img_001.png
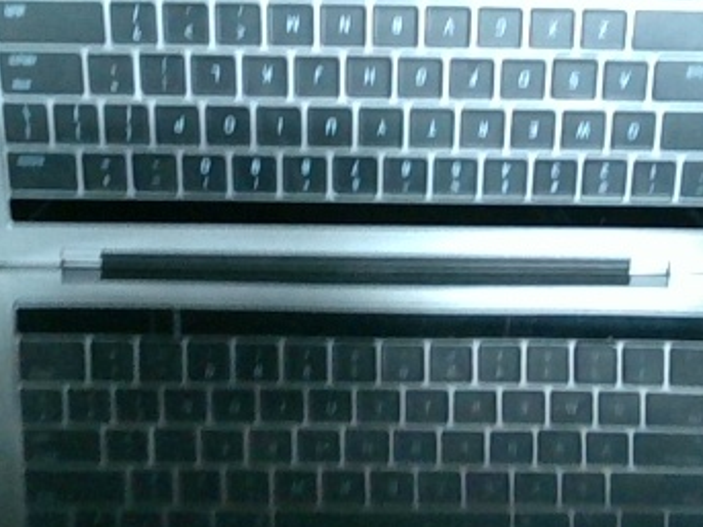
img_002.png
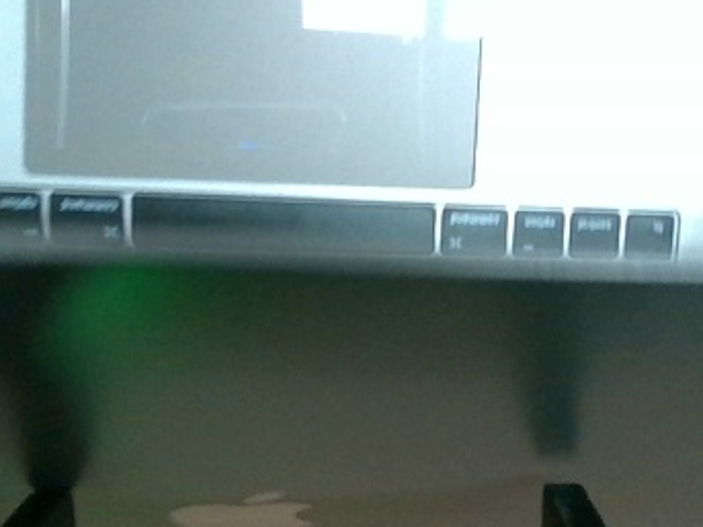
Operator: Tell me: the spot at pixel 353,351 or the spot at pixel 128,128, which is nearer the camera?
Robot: the spot at pixel 353,351
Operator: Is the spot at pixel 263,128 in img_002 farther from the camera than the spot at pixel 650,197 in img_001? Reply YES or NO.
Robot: NO
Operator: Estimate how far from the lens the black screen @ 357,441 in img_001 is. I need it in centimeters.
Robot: roughly 18.3 centimetres
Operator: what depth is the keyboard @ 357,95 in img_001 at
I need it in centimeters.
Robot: roughly 28.7 centimetres
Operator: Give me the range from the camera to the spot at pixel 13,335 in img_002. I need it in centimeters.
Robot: roughly 10.1 centimetres
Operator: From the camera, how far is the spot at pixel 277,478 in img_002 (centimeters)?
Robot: roughly 16.7 centimetres
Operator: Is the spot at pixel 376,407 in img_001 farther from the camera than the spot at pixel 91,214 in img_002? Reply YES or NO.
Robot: NO
